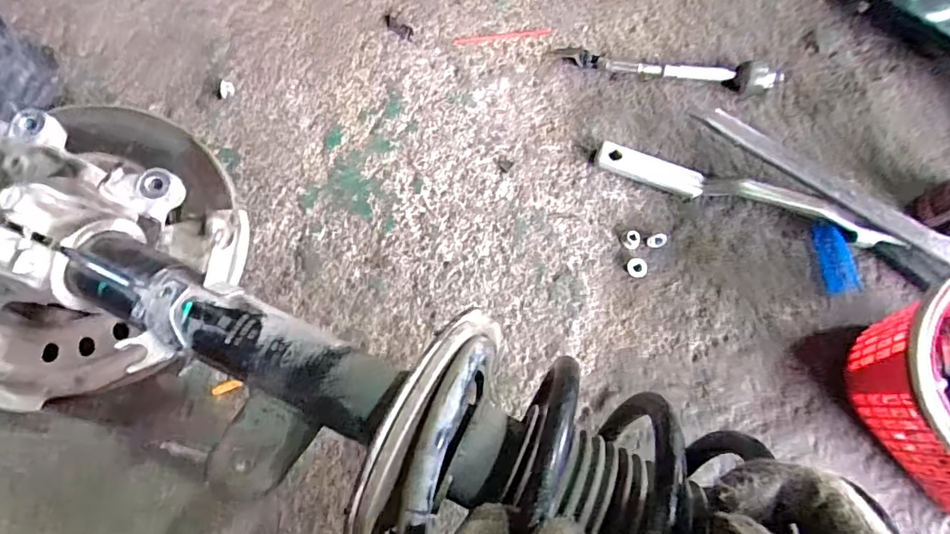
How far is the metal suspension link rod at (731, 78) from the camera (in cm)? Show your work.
Endpoints: (556, 56), (785, 75)
True span ≈ 26.8 cm
Span in pixels = sqrt((785 - 556)^2 + (75 - 56)^2) = 230 px
Focal length ≈ 490 px
Distance from the camera = focal length * true span / span in pixels = 490 * 26.8 / 230 = 57.1 cm
